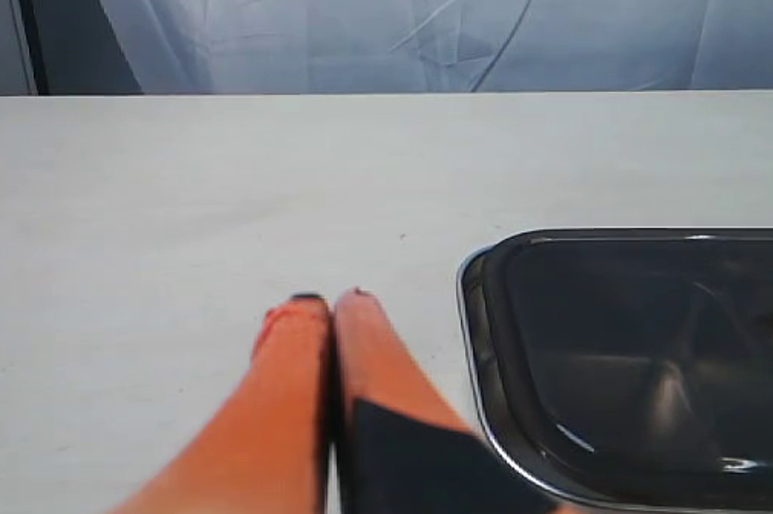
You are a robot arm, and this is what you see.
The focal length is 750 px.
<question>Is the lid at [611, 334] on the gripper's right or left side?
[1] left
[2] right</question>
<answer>[2]</answer>
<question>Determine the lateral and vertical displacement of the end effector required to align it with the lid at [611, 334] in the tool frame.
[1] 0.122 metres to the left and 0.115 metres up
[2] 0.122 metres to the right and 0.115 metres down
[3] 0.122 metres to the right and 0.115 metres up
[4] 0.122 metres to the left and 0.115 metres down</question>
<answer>[2]</answer>
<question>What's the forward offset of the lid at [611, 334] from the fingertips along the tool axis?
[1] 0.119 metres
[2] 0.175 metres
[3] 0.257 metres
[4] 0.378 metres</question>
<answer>[2]</answer>
